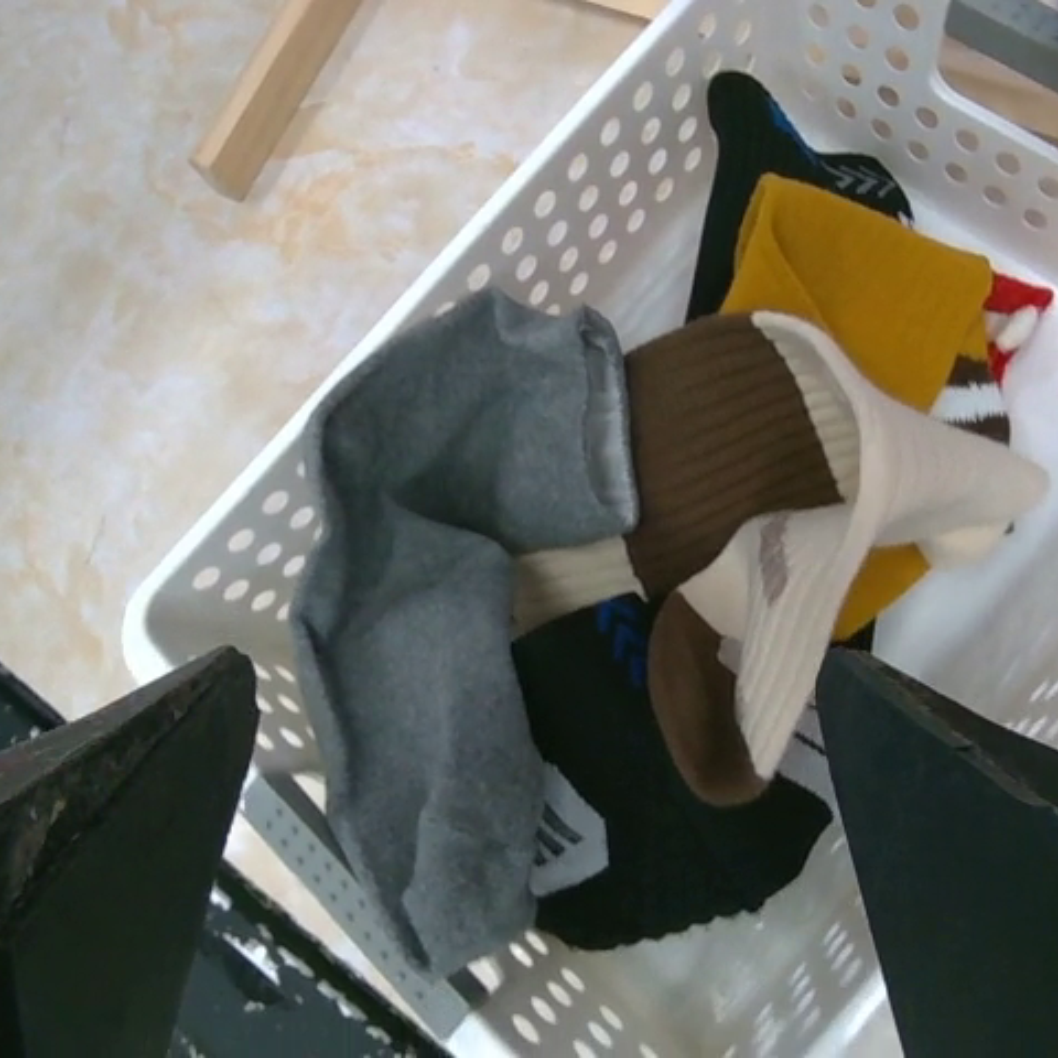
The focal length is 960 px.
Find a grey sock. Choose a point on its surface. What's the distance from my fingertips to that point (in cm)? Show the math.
Where the fingertips would meet: pixel (541, 667), depth ~ 14.9 cm
Grey sock: pixel (472, 430), depth ~ 29.5 cm
Ahead = object depth - fingertip depth = 29.5 - 14.9 = 14.6 cm
Right of the fingertips ~ -2.5 cm
Down from the fingertips ~ -5.3 cm
Total distance = sqrt(ahead**2 + right**2 + down**2) = sqrt(14.6**2 + (-2.5)**2 + (-5.3)**2) = 15.7 cm
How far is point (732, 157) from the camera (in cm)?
28.5
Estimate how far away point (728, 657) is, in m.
0.242
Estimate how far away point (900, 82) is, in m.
0.295
